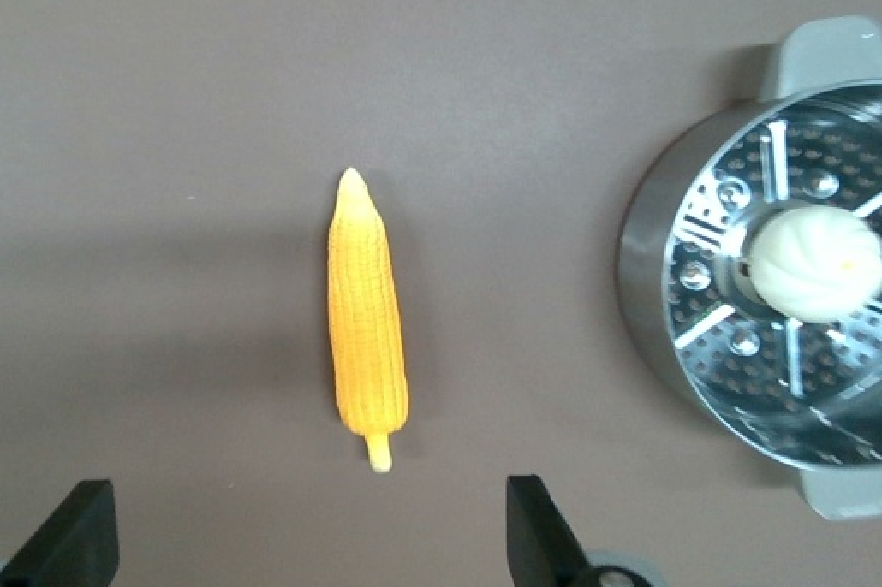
### Can you tell how far the perforated metal insert @ x=816, y=348 is from the camera?
0.456 metres

### lateral delta fingertips to the perforated metal insert @ x=816, y=348
right: 0.333 metres

